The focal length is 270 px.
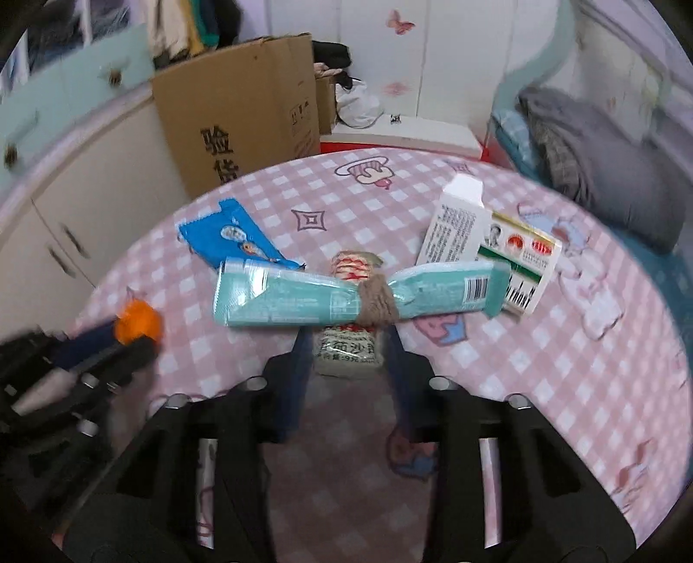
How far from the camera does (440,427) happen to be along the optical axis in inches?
2.37

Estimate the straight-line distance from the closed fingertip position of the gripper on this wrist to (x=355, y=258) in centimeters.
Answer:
4.5

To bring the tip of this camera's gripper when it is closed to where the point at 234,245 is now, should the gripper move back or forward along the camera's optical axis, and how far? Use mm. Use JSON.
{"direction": "forward", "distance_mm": 26}

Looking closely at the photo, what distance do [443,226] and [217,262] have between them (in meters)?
0.133

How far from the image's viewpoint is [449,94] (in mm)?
1013

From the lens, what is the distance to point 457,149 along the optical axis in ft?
3.093

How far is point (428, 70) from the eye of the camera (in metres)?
0.946

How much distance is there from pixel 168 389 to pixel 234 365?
0.141 ft

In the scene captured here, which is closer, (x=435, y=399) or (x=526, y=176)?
(x=435, y=399)

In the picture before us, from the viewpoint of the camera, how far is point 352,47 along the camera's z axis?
0.917m

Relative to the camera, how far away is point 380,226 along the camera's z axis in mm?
179

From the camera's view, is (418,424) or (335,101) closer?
(418,424)

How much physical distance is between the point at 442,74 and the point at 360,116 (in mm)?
470

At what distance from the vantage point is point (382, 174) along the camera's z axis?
22.1 cm

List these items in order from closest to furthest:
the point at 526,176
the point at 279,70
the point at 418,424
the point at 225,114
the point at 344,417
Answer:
the point at 418,424
the point at 344,417
the point at 279,70
the point at 225,114
the point at 526,176

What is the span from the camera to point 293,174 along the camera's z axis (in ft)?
0.737

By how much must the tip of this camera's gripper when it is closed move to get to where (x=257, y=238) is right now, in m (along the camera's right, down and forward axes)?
(-0.062, -0.055, 0.042)

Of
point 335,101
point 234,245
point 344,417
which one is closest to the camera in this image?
point 344,417

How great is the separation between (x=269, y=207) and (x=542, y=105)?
3.892 feet

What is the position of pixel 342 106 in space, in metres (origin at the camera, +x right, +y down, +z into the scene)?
(-0.025, -0.662, 0.964)

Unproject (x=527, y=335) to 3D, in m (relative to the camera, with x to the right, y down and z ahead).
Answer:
(0.101, 0.039, 0.123)

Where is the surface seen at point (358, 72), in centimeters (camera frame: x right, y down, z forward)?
(4.7, -90.8, 101.5)

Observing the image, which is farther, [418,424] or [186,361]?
[186,361]

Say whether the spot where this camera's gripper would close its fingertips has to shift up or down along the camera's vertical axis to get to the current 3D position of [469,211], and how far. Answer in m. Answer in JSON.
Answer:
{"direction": "up", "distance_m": 0.066}

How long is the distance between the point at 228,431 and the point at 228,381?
6.5 centimetres

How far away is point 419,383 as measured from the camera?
79 mm

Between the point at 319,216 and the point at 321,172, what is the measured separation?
0.198ft
